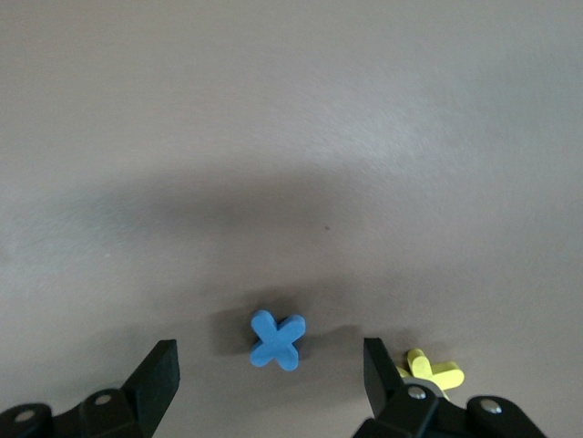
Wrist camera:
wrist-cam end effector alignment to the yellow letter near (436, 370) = 7.6 cm to the right / 0.7 cm down
